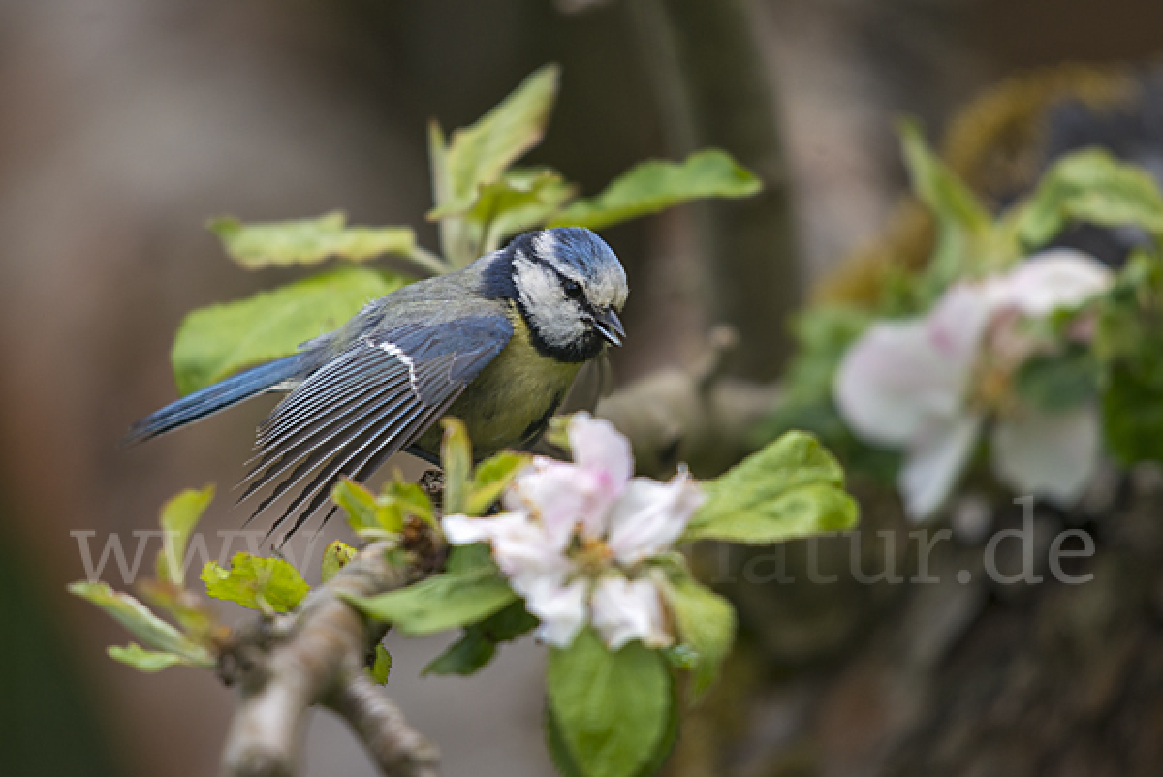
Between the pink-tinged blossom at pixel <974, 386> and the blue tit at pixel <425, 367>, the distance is 14 cm.
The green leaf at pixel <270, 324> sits 24 cm from the camera.
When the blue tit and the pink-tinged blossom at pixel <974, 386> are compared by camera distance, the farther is the pink-tinged blossom.
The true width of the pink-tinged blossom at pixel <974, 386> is 5 cm.
